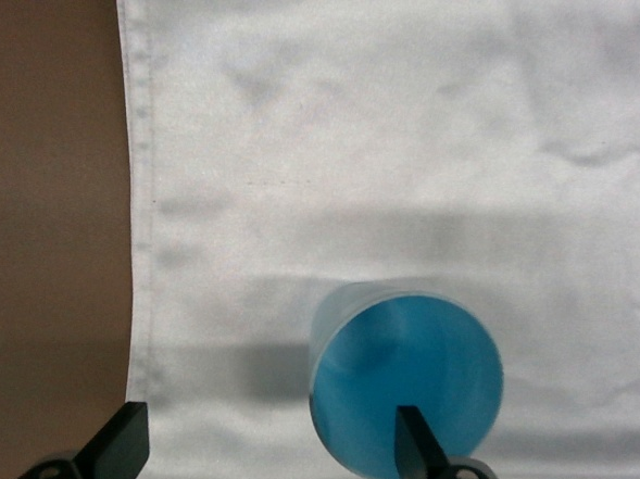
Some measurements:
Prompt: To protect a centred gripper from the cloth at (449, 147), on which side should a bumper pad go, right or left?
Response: right

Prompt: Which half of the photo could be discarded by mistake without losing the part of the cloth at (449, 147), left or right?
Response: left

